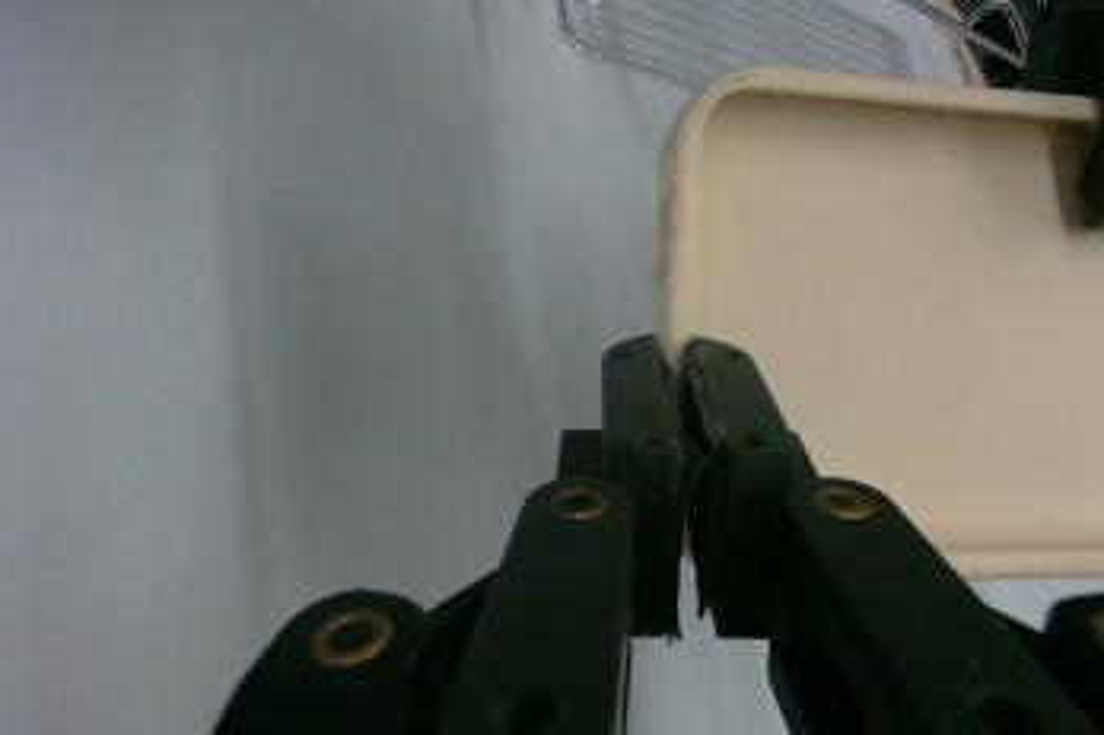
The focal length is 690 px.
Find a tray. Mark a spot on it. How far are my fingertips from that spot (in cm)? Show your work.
Where the fingertips would meet: at (667, 392), depth: about 11.2 cm
Tray: at (1022, 364), depth: about 10.5 cm
Forward = object depth - fingertip depth = 10.5 - 11.2 = -0.7 cm
Right of the fingertips: about 5.4 cm
Down from the fingertips: about -0.5 cm
Straight-line distance = sqrt(forward^2 + right^2 + down^2) = sqrt((-0.7)^2 + 5.4^2 + (-0.5)^2) = 5.5 cm
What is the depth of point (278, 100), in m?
0.183
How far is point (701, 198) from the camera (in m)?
0.095
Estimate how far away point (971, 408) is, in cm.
10.4
